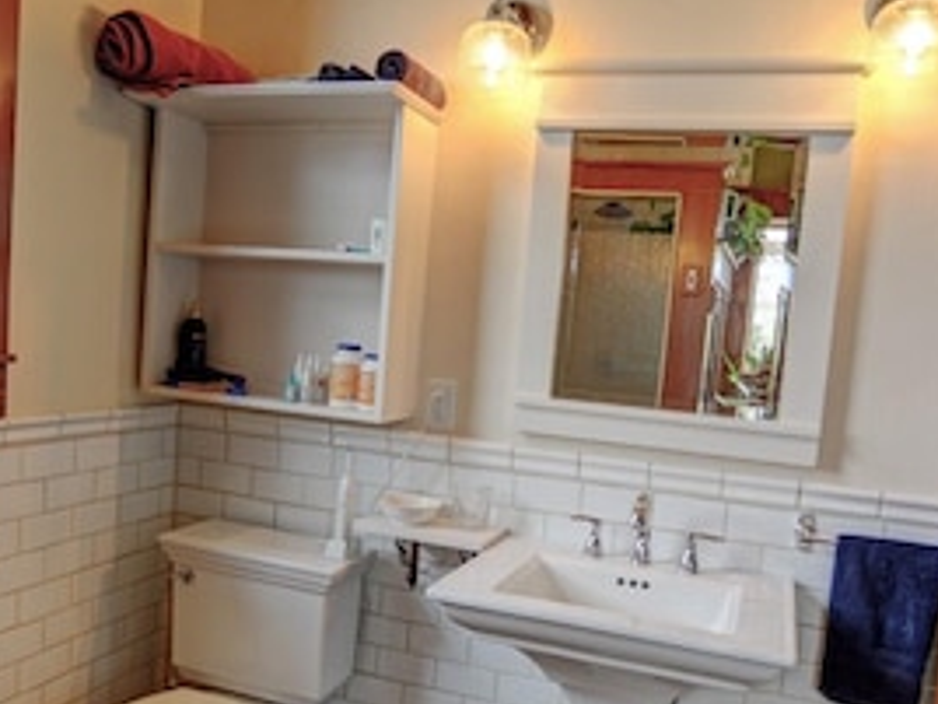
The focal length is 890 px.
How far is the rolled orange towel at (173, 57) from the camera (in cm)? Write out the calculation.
Edge pixels: (105, 15), (246, 83)
Actual size ≈ 34.3 cm
Size in the image = sqrt((246 - 105)^2 + (83 - 15)^2) = 157 px
Distance from the camera = focal length * actual size / size in the image = 890 * 34.3 / 157 = 194.4 cm
